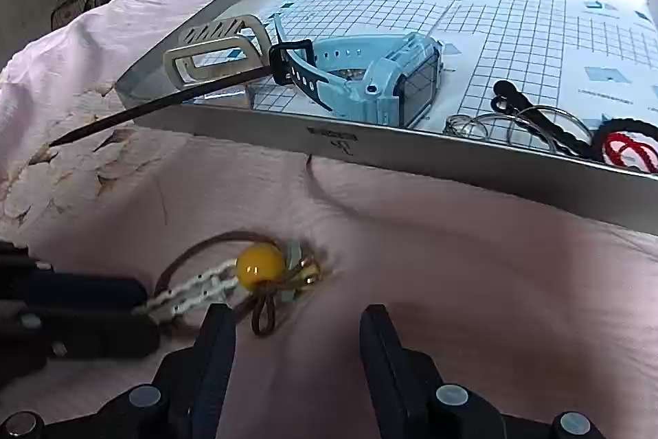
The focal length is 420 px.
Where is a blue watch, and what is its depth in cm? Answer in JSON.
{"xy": [373, 79], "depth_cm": 16.5}
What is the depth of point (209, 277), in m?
0.166
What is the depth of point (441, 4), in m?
0.274
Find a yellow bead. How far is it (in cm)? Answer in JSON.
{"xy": [259, 262], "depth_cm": 14.7}
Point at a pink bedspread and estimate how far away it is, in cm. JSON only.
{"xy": [523, 277], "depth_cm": 12.4}
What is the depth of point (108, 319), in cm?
13.8
